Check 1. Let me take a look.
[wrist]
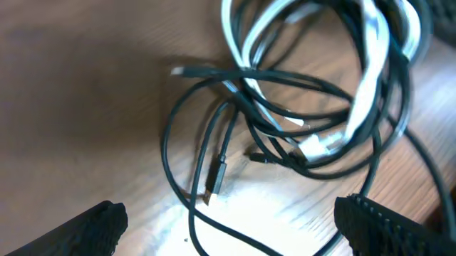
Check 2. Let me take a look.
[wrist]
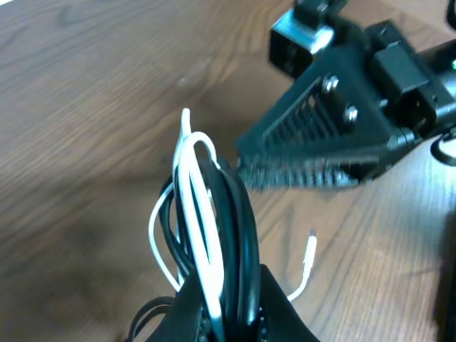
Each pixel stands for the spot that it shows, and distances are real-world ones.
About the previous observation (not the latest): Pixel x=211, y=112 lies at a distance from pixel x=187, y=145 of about 3.7 cm.
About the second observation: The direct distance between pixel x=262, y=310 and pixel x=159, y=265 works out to 26.0 cm.
